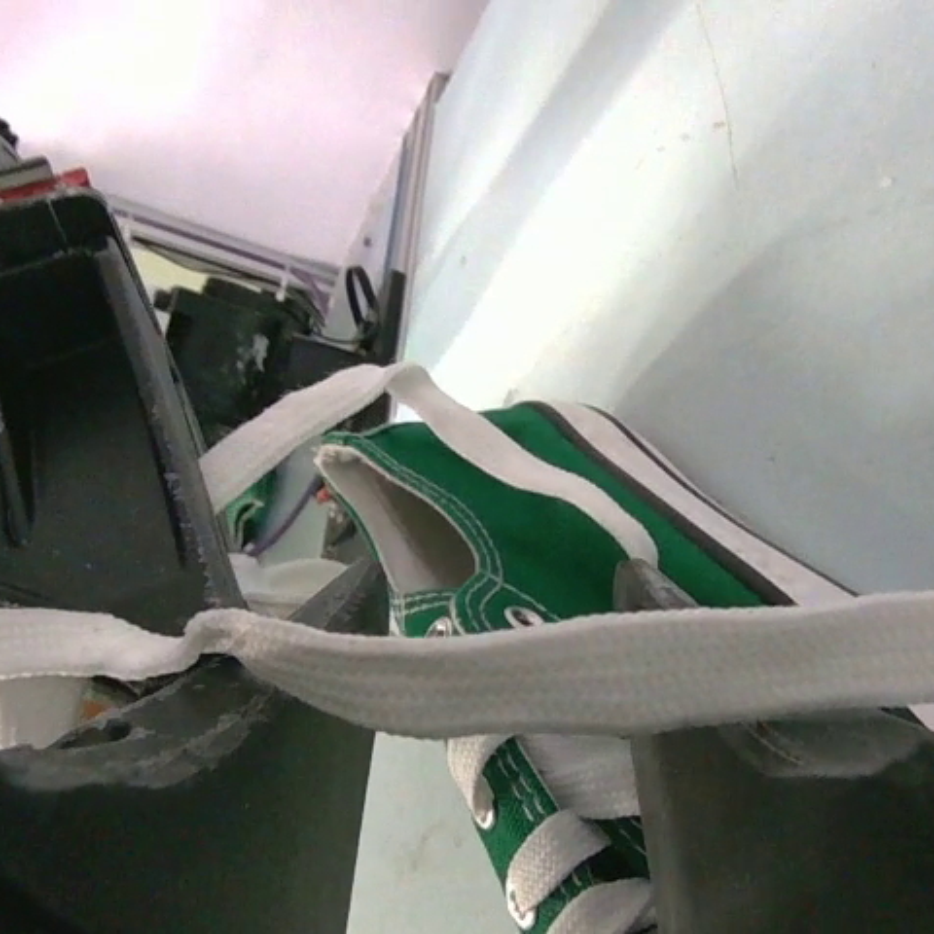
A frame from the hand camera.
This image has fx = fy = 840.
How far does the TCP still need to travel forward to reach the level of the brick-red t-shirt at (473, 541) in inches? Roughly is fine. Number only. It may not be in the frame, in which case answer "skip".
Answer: skip
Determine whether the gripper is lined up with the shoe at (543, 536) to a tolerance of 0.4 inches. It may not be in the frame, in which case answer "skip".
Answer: No.
